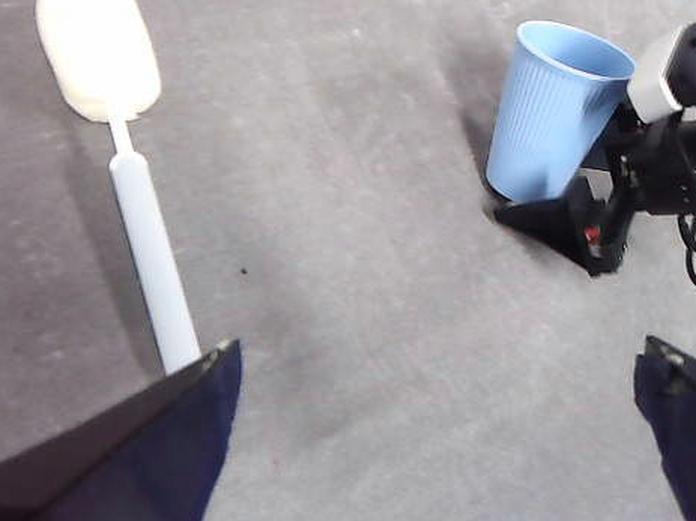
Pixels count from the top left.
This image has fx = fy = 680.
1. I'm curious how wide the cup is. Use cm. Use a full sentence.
The breadth of the cup is about 7.0 centimeters.
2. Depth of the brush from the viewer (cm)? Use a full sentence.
The brush appears at a camera distance of 37.0 centimeters.
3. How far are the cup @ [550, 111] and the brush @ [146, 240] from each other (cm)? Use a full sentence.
Measured point to point, the cup and the brush are 24.9 centimeters apart.
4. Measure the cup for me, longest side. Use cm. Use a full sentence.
The longest measurement of the cup is around 12.2 centimeters.
